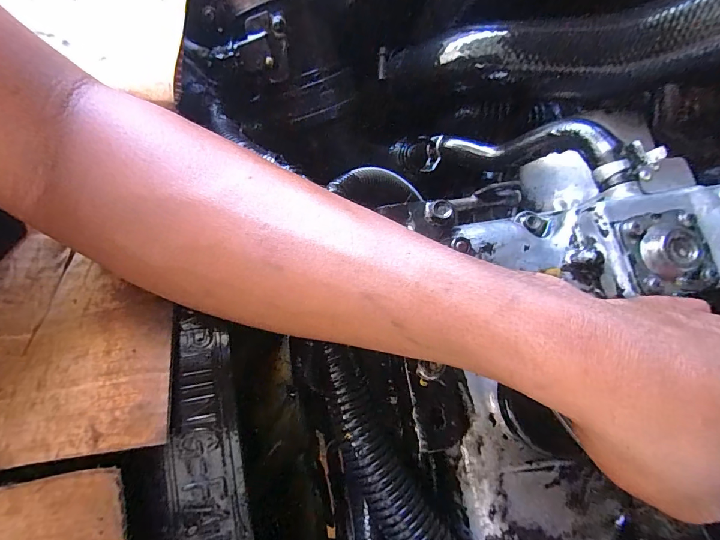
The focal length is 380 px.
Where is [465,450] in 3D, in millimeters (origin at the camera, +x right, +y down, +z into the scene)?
(58, 99, 208)

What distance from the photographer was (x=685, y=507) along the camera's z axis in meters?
0.141

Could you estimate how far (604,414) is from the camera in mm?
123

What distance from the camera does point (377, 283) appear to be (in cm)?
14.5

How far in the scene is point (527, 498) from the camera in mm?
202

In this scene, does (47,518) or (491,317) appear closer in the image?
(491,317)

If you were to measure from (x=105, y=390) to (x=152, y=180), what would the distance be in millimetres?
112

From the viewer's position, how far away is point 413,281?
0.141 metres

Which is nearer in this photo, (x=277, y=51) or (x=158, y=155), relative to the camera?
(x=158, y=155)

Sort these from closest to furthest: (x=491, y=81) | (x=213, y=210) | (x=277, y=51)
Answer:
1. (x=213, y=210)
2. (x=277, y=51)
3. (x=491, y=81)

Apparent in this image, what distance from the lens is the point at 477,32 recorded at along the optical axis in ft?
1.017

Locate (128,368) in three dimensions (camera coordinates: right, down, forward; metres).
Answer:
(-0.120, 0.051, 0.197)

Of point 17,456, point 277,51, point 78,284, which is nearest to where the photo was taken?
point 17,456

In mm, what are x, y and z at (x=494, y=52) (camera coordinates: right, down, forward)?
(108, -175, 306)

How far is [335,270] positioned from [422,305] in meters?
0.036

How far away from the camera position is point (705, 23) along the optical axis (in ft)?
0.891

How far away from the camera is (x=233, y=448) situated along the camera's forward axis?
0.202 metres

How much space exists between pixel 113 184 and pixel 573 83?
1.122ft

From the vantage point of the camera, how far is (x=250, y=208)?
16.0cm

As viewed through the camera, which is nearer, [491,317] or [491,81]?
[491,317]

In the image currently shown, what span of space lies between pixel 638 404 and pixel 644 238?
0.464 feet

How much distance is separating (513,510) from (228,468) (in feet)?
0.496

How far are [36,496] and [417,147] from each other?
1.220 feet
